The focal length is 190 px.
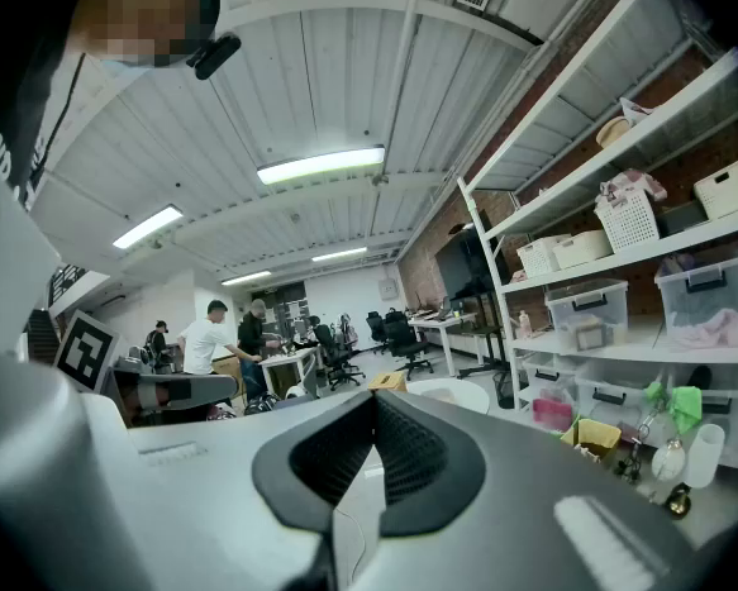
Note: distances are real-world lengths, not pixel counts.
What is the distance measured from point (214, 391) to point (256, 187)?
2663 mm

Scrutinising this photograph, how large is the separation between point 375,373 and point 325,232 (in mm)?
2814

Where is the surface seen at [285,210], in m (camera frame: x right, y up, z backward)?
(-1.268, 1.282, -2.657)

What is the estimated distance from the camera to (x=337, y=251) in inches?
160.88

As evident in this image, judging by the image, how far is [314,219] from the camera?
311.0 centimetres

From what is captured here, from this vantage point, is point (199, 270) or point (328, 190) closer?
point (328, 190)

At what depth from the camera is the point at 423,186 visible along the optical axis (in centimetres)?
252.3

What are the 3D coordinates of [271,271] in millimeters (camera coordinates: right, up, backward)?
(-2460, 607, -4560)

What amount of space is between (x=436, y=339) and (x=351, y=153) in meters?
3.593

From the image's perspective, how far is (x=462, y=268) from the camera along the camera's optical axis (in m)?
1.971

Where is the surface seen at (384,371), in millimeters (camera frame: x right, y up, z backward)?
(263, -1342, -3245)

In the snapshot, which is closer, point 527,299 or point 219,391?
point 219,391

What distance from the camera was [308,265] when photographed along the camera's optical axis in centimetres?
475.3

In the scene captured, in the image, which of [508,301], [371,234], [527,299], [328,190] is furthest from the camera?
[371,234]

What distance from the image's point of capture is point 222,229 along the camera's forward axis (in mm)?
2572

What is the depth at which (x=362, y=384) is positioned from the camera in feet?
9.313

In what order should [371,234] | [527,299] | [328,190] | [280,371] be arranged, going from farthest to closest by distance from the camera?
[371,234]
[280,371]
[328,190]
[527,299]

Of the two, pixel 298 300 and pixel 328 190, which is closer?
pixel 328 190

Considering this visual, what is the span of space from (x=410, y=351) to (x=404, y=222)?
8.938 feet

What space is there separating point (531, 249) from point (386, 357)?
362.8 cm

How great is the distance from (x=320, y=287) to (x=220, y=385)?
509.5 centimetres

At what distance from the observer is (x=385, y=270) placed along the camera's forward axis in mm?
5328

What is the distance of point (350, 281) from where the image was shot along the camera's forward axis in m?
5.212
